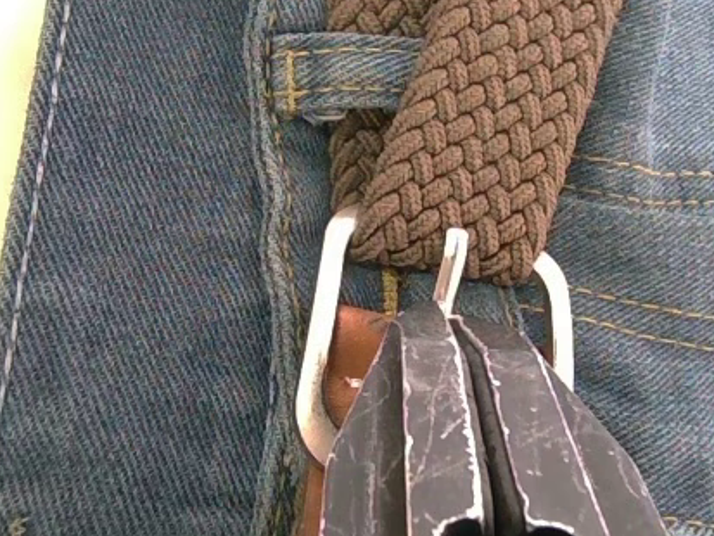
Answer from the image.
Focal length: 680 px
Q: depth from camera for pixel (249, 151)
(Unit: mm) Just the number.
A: 109
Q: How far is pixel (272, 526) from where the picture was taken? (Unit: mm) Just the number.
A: 96
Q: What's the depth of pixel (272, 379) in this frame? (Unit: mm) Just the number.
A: 104
